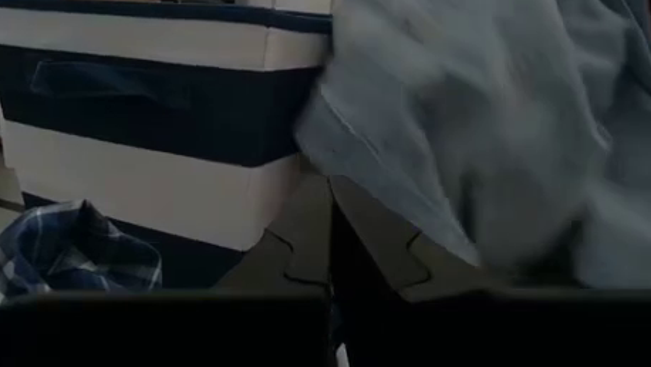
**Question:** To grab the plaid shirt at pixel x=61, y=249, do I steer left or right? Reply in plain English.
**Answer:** To reach the plaid shirt at pixel x=61, y=249, the hand has to go left.

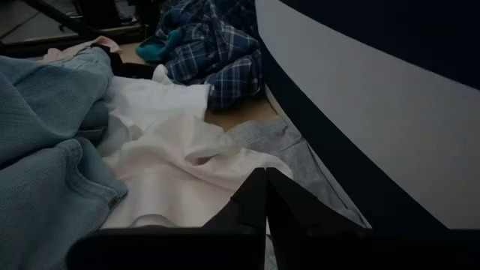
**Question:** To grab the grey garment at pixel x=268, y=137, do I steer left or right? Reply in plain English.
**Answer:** To reach the grey garment at pixel x=268, y=137, the hand has to go right.

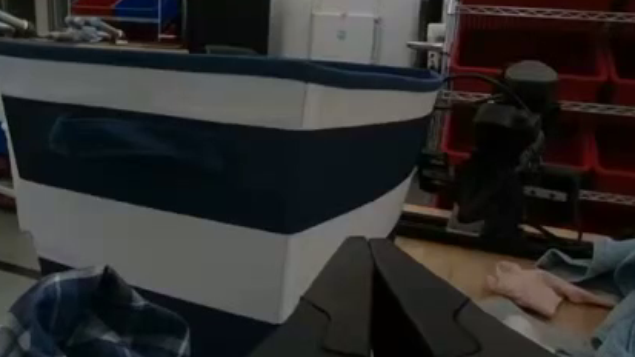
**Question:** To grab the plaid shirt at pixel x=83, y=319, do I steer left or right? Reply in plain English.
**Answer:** To reach the plaid shirt at pixel x=83, y=319, the hand has to go left.

